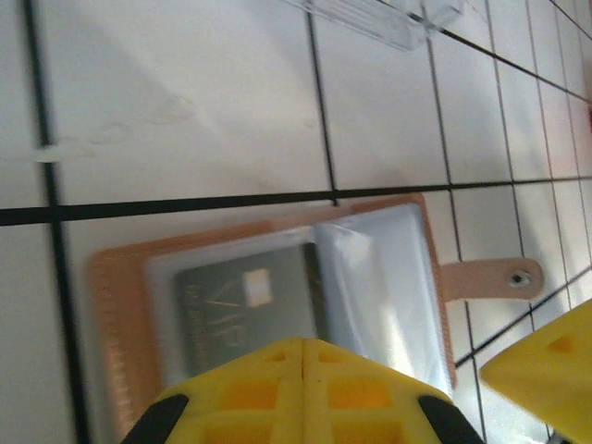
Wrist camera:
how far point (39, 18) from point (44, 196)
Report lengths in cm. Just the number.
4.5
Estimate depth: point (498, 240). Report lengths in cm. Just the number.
25.3
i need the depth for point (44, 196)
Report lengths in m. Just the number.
0.089
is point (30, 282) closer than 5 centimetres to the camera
nope
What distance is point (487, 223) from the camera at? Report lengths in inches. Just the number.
9.7
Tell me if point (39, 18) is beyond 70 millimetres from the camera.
yep
